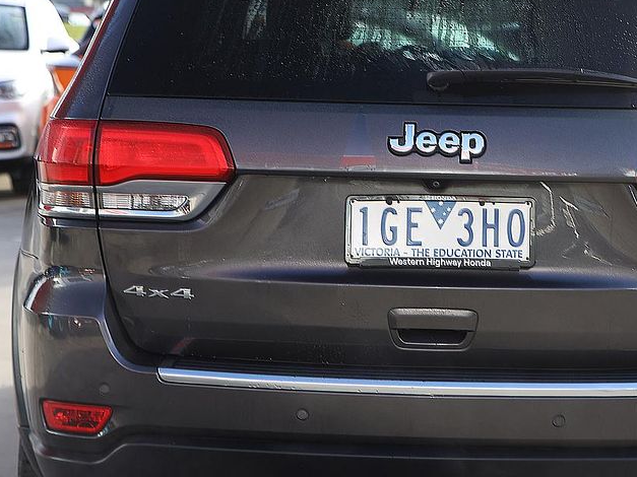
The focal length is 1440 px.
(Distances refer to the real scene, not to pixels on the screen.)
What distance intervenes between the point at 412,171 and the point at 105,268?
0.63 meters

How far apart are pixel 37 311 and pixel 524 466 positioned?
999 mm

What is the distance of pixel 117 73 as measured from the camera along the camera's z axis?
111 inches

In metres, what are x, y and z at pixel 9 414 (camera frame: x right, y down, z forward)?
(-1.10, 0.63, 5.23)

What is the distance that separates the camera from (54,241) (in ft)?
9.43

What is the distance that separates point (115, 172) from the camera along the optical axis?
2.79 metres

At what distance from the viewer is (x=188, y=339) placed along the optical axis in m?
2.78

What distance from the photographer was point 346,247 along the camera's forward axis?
2.73 m

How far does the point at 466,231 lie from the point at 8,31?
10840mm

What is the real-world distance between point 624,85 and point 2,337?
14.4 feet

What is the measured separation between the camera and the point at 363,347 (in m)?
2.74

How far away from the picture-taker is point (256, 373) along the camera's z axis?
107 inches

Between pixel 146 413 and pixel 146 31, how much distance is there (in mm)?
735

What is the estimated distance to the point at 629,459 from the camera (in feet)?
8.78

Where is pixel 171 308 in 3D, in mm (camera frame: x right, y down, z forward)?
(-280, 133, 2773)

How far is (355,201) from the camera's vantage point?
272 centimetres

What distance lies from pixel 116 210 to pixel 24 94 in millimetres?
9465

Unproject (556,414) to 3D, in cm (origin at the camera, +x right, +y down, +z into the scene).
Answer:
(44, 33, 267)
